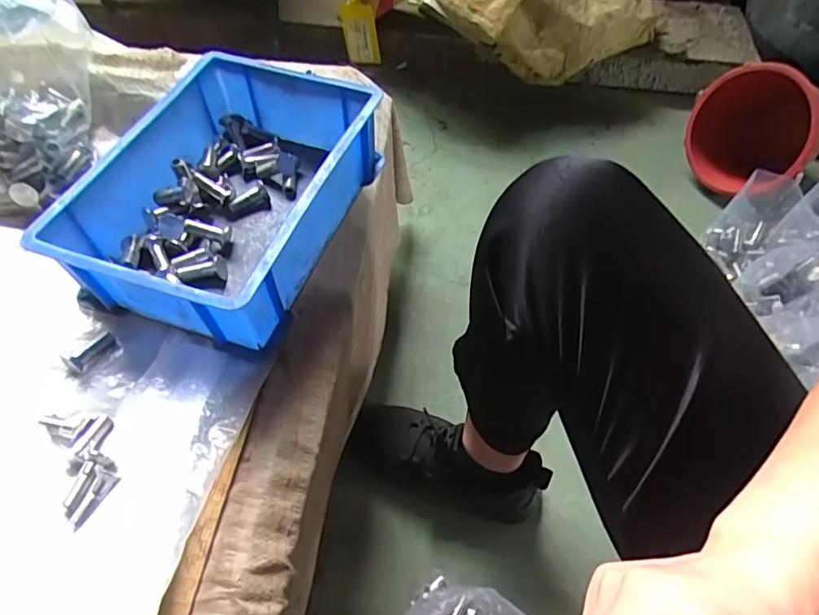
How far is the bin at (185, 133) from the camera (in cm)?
43.8
